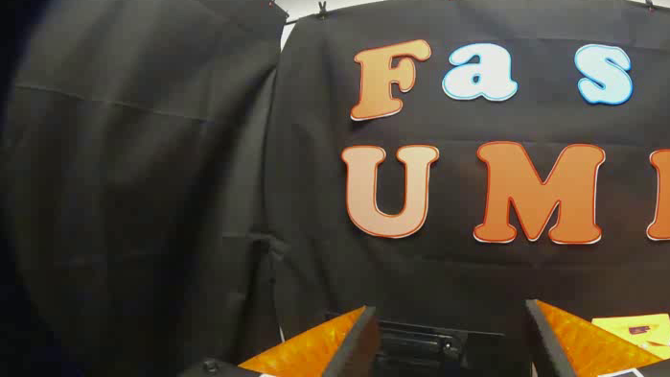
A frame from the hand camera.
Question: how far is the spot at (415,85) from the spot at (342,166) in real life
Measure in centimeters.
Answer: 40.3 centimeters

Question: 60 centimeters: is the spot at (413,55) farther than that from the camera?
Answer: yes

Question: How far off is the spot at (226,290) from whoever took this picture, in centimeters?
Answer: 98.2 centimeters

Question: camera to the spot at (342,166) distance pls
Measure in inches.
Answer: 42.4 inches

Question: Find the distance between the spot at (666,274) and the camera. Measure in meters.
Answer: 0.466 meters

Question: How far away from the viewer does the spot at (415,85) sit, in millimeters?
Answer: 970 millimeters

